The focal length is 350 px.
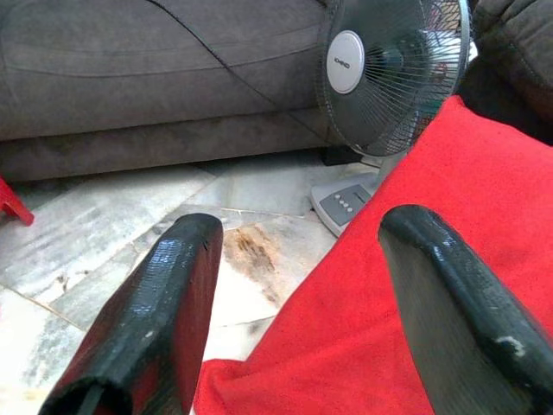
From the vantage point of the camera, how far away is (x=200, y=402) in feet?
1.62

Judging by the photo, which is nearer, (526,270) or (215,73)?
(526,270)

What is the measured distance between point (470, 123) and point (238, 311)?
1.601 feet

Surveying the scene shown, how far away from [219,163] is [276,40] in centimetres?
38.8

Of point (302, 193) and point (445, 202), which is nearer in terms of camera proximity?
point (445, 202)

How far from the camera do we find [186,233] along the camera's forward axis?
0.273 feet

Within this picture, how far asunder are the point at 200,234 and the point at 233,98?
0.72 metres

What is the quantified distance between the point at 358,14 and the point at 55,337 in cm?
73.8

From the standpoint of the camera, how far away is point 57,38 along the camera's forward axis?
2.089 ft

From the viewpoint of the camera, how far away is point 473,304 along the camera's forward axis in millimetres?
61

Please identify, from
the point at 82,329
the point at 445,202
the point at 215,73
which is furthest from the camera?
the point at 215,73

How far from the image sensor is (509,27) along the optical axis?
0.36 metres

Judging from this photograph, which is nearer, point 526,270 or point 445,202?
point 526,270

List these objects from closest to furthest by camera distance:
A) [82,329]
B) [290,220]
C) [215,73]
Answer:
1. [82,329]
2. [215,73]
3. [290,220]

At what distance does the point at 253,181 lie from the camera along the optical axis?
93.7 cm

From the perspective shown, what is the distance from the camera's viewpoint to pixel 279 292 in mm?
687

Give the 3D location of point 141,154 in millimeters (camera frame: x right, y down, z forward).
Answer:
(-318, -124, 815)

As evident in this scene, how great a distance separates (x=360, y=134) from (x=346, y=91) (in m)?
0.08

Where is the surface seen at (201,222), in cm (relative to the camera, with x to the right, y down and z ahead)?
(-2.0, 0.4, 9.3)

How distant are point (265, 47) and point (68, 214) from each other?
0.58 m

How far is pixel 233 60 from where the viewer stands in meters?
0.71

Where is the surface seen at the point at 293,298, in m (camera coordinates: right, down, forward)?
(0.019, 0.112, 0.430)

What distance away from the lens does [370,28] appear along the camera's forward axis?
543mm
